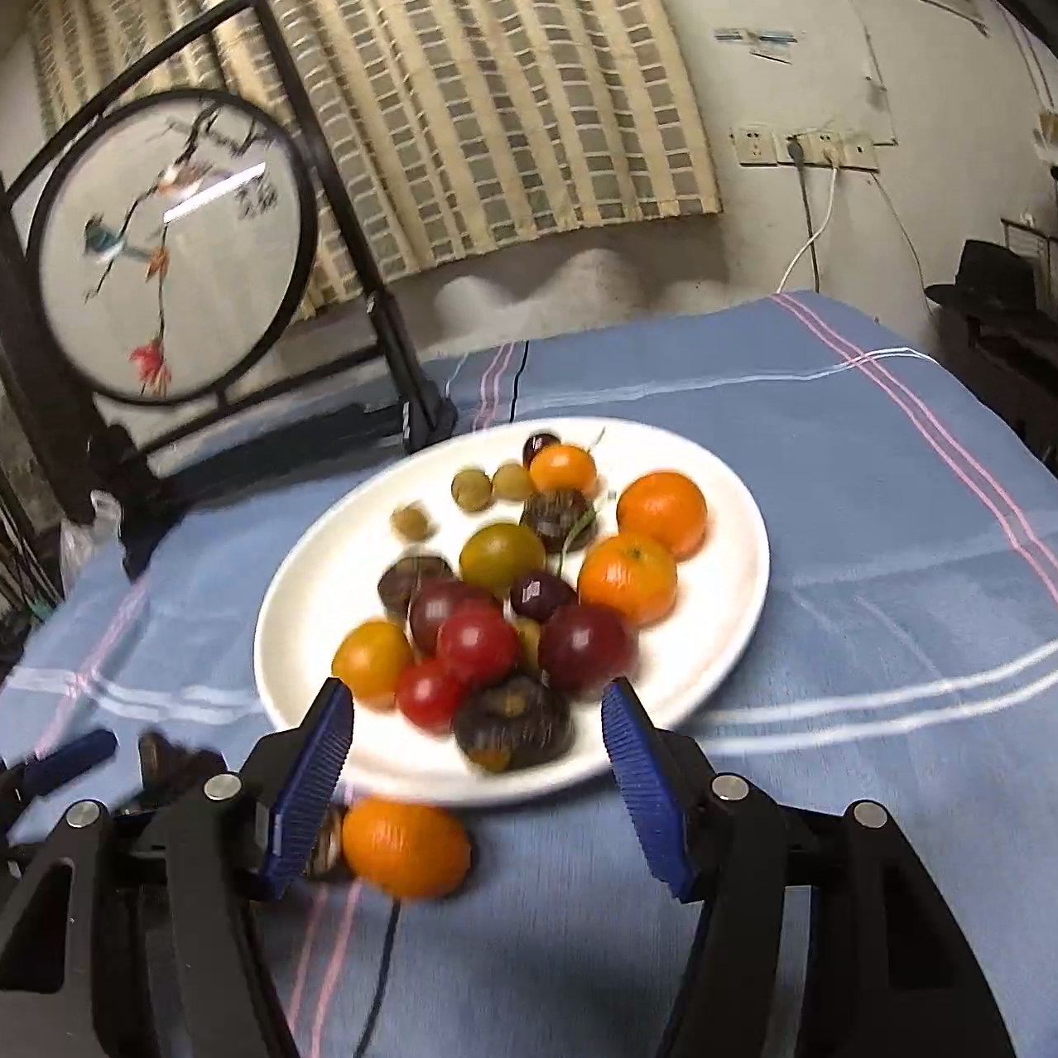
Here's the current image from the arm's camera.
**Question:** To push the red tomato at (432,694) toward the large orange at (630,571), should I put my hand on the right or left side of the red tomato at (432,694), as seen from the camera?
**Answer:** Left

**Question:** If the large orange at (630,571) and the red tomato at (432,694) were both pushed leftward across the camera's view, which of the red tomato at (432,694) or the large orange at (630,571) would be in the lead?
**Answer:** The red tomato

